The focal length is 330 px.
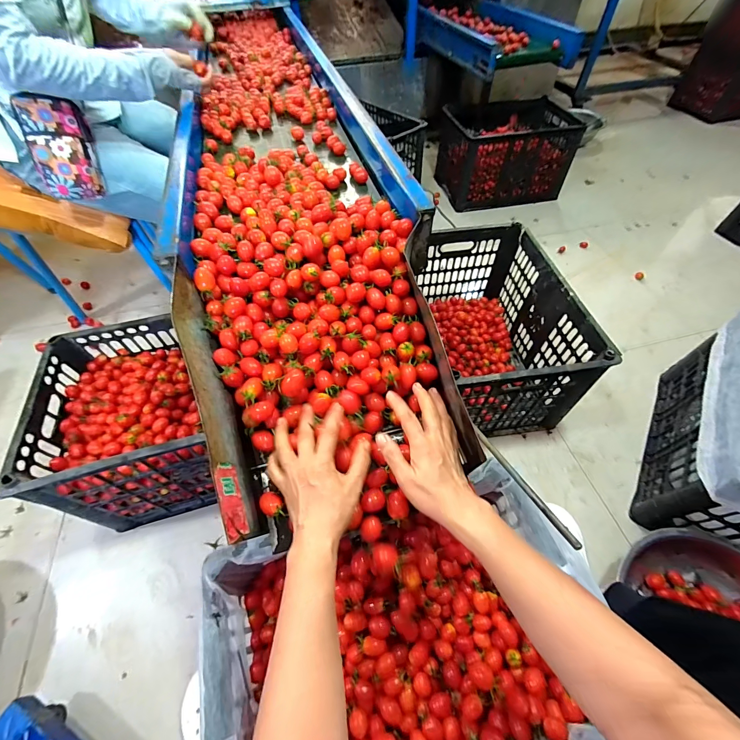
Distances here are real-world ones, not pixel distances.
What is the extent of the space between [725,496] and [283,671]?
2.292ft

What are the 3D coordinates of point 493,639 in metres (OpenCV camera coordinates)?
(0.178, 0.387, 0.480)

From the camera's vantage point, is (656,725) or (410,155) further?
(410,155)

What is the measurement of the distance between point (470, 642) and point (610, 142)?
82.30 inches

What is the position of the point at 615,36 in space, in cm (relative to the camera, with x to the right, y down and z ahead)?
(135.8, -184.6, 184.6)

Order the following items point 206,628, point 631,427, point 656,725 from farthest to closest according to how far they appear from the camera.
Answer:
point 631,427
point 206,628
point 656,725

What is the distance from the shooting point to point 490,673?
1.439 ft

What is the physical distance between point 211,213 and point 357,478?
1.497 ft

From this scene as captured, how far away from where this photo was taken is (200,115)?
28.55 inches

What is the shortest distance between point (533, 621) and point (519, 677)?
235mm

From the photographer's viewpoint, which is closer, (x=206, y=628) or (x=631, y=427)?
(x=206, y=628)

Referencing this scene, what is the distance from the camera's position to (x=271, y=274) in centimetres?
44.8

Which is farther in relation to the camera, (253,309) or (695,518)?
(695,518)

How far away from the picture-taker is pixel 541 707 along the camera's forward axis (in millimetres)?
412

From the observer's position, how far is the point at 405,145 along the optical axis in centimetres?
128.6

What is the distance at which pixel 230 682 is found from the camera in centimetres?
40.9

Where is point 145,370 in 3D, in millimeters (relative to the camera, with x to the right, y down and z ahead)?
(-481, 2, 716)

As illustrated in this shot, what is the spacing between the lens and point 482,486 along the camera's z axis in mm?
523

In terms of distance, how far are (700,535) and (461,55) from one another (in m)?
1.558

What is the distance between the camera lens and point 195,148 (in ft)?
2.187

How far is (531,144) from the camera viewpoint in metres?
1.198

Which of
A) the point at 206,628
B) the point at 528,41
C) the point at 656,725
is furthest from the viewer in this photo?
the point at 528,41

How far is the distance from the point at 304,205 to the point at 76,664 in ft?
2.933
